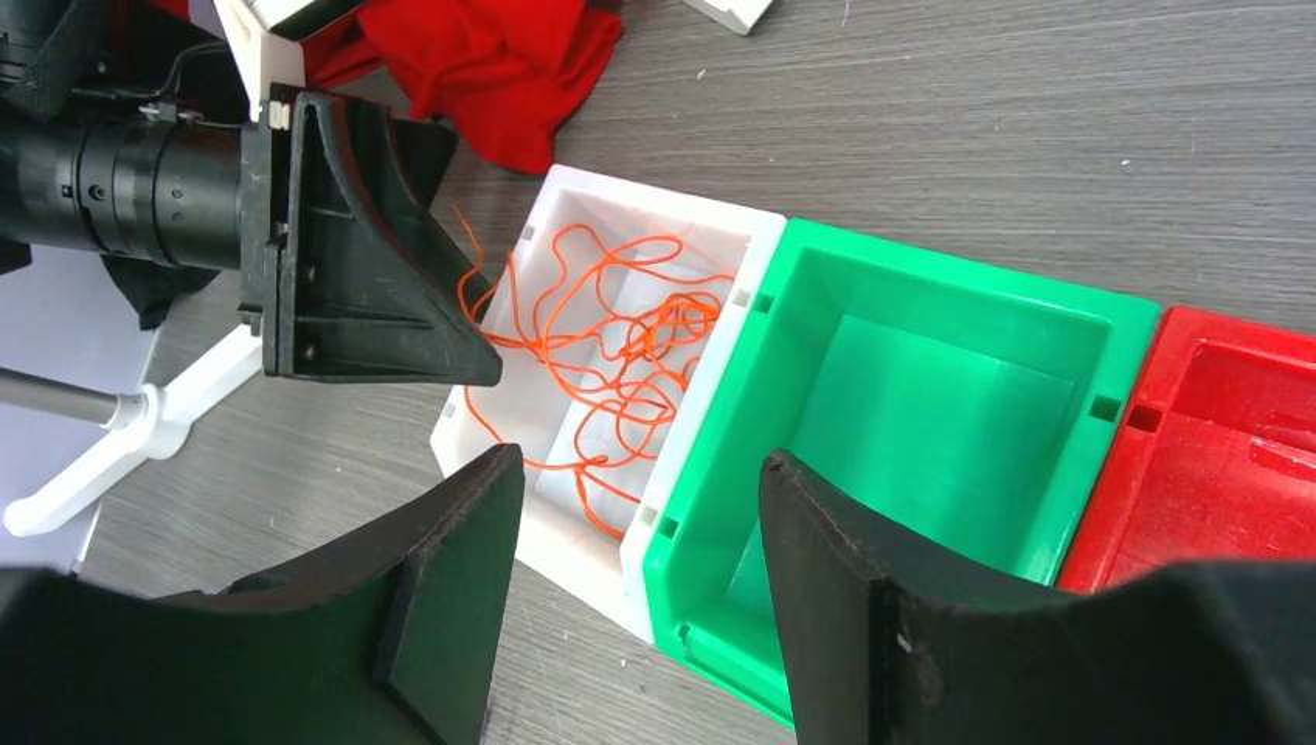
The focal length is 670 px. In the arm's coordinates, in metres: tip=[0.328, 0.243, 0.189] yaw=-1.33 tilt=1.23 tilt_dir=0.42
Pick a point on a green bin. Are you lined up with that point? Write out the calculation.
Green bin: at (930, 402)
Where the gripper would land, going straight down: (816, 528)
Gap right in the picture: about 0.053 m
Gap up in the picture: about 0.050 m
Picture right, in the arm's axes = (cos(yaw), sin(yaw)) = (cos(-1.33), sin(-1.33)) = (0.238, -0.971)
Picture up, in the arm's axes = (-sin(yaw), cos(yaw)) = (0.971, 0.238)
Move = gap right * picture right + gap up * picture up = 0.053 * (0.238, -0.971) + 0.050 * (0.971, 0.238) = (0.061, -0.040) m
Target = tip + move = (0.328, 0.243) + (0.061, -0.040) = (0.389, 0.203) m
Length of the move = sqrt(0.061^2 + (-0.040)^2) = 0.073 m
Lined up (within 0.02 m)? 0.073 >= 0.02, so no
